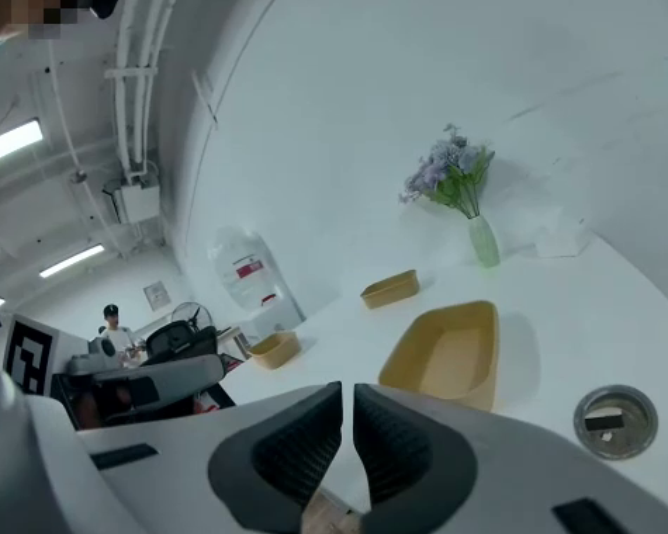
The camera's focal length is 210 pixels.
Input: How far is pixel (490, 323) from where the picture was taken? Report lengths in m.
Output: 0.24
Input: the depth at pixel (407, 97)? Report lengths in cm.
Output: 51
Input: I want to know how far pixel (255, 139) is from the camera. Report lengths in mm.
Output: 1035
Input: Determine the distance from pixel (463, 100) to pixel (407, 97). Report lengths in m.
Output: 0.16
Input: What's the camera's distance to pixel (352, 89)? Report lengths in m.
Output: 0.60
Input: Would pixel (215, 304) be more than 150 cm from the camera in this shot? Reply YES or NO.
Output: YES
